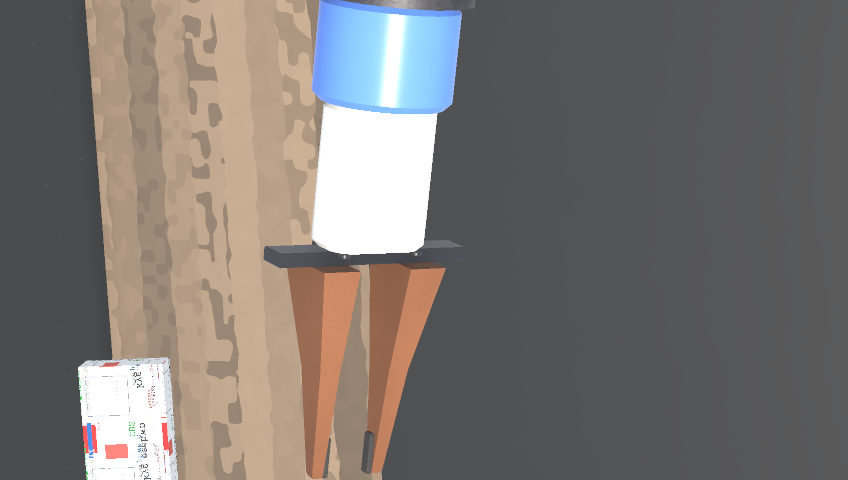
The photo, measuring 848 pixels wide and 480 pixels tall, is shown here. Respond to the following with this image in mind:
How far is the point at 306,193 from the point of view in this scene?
4.121 meters

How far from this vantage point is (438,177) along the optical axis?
1.018 metres

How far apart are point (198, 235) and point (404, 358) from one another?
11.235 ft

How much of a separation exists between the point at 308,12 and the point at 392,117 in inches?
126.21

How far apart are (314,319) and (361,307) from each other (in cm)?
319.0

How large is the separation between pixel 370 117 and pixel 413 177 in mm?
34

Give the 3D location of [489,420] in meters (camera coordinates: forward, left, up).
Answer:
(1.023, -0.030, -0.084)

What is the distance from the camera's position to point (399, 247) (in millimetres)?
893

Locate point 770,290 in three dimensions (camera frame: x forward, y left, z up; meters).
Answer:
(0.941, -0.148, -0.022)

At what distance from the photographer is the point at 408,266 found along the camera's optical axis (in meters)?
0.901

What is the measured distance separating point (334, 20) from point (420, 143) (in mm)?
63

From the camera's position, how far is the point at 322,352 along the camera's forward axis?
890 millimetres

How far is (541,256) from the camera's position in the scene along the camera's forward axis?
996 millimetres

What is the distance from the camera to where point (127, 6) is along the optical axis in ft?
14.241

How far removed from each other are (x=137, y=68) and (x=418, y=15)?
354.7cm

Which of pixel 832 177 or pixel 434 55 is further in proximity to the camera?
pixel 832 177

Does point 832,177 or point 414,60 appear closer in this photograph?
point 414,60

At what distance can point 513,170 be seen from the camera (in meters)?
0.997

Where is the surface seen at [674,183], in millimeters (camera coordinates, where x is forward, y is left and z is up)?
(957, -109, 25)

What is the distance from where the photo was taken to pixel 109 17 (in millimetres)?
4376
